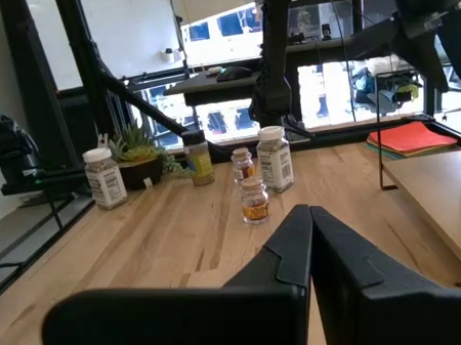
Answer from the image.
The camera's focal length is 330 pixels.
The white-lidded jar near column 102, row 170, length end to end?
11.0 centimetres
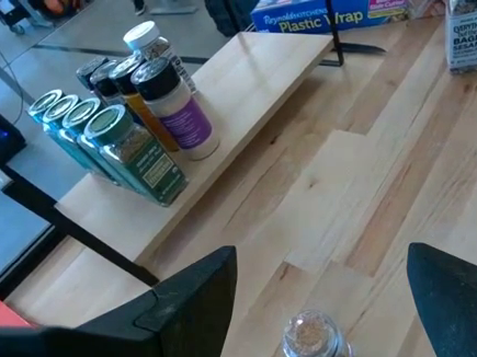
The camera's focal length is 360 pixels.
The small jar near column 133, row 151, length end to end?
11.1 centimetres
